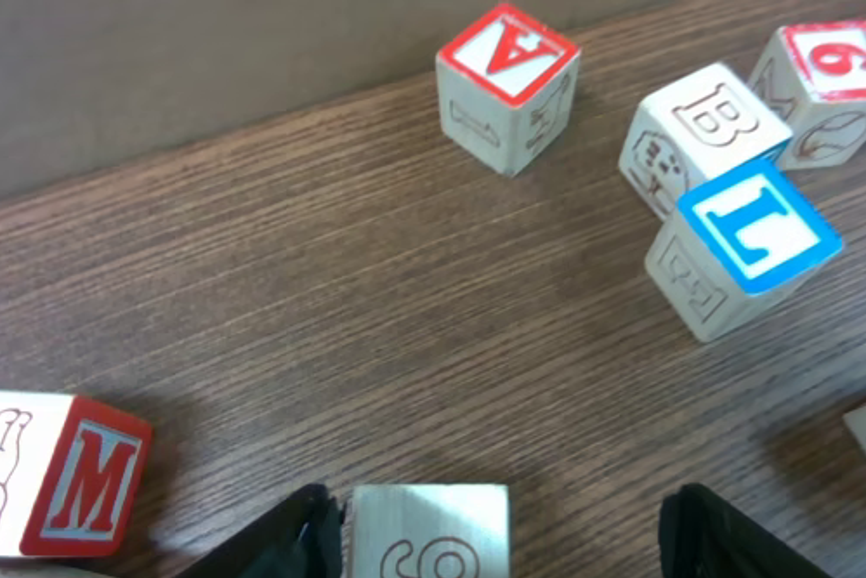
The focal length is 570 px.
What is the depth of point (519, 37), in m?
0.158
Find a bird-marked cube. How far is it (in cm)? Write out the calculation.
Position in the image: (47, 448)
Endpoints: (52, 394), (52, 556)
Size in the image = 556 - 394 = 162 px
True size: about 3.1 cm
Depth = focal length * true size / size in the image = 570 * 3.1 / 162 = 10.9 cm
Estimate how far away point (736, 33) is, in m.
0.212
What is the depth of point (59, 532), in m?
0.112
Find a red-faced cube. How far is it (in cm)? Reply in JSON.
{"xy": [826, 80], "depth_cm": 15.8}
